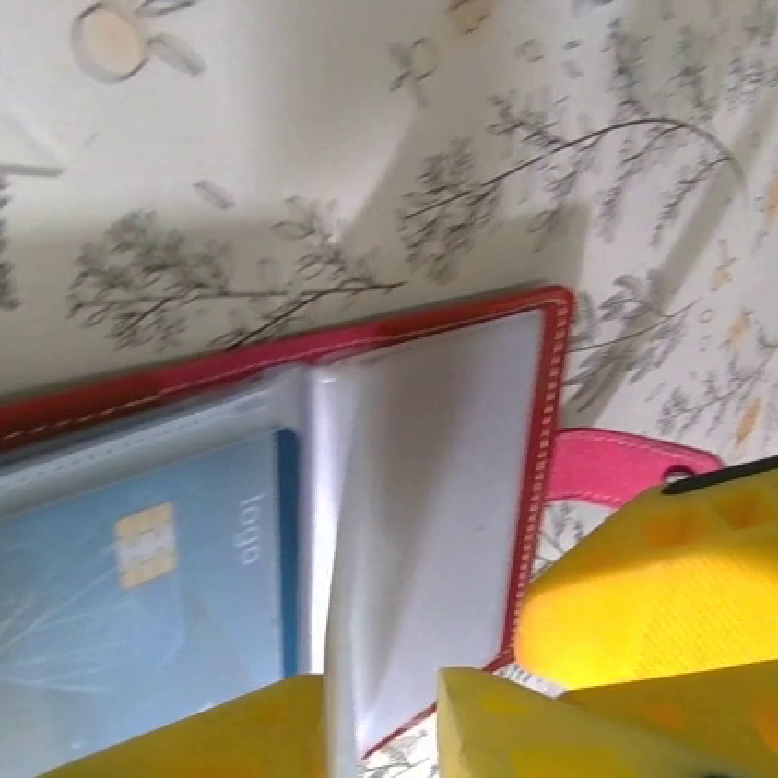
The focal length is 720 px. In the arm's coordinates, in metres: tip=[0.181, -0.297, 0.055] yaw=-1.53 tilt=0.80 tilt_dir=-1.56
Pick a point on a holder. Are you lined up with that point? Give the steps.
Holder: pixel (148, 395)
Spot straight below the gripper: (245, 603)
Offset right in the image ≈ -0.007 m
Offset up in the image ≈ 0.035 m
Image right, in the arm's axes = (cos(yaw), sin(yaw)) = (cos(-1.53), sin(-1.53)) = (0.041, -0.999)
Image up, in the arm's axes = (-sin(yaw), cos(yaw)) = (0.999, 0.041)
Move = offset right · image right + offset up · image up = -0.007 · (0.041, -0.999) + 0.035 · (0.999, 0.041) = (0.035, 0.008) m
Target = tip + move = (0.181, -0.297) + (0.035, 0.008) = (0.216, -0.289) m
Length of the move = √(0.035² + 0.008²) = 0.036 m
Lined up (within 0.02 m)? 0.036 ≥ 0.02, so no
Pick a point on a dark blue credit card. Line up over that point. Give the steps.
Dark blue credit card: pixel (93, 590)
Spot straight below the gripper: (245, 603)
Offset right in the image ≈ -0.022 m
Offset up in the image ≈ 0.015 m
Image right, in the arm's axes = (cos(yaw), sin(yaw)) = (cos(-1.53), sin(-1.53)) = (0.041, -0.999)
Image up, in the arm's axes = (-sin(yaw), cos(yaw)) = (0.999, 0.041)
Move = offset right · image right + offset up · image up = -0.022 · (0.041, -0.999) + 0.015 · (0.999, 0.041) = (0.014, 0.023) m
Target = tip + move = (0.181, -0.297) + (0.014, 0.023) = (0.195, -0.274) m
Length of the move = √(0.014² + 0.023²) = 0.027 m
Lined up already (within 0.02 m)? 0.027 ≥ 0.02, so no
